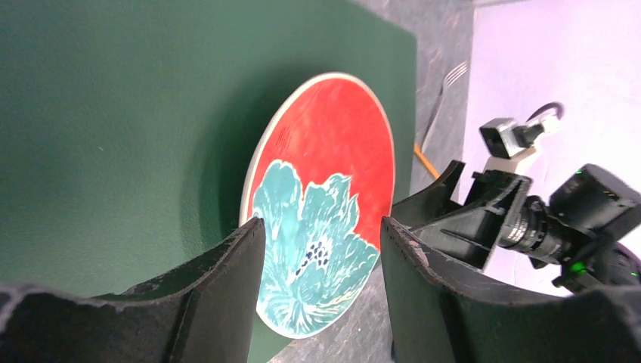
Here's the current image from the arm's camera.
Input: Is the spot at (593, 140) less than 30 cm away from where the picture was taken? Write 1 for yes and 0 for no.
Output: 0
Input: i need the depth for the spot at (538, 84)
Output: 66.2 cm
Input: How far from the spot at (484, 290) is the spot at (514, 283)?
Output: 83.4 cm
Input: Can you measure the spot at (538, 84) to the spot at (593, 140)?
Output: 15.0 cm
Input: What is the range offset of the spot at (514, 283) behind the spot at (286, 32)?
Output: 52.6 cm
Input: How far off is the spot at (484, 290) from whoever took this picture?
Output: 7.0 cm
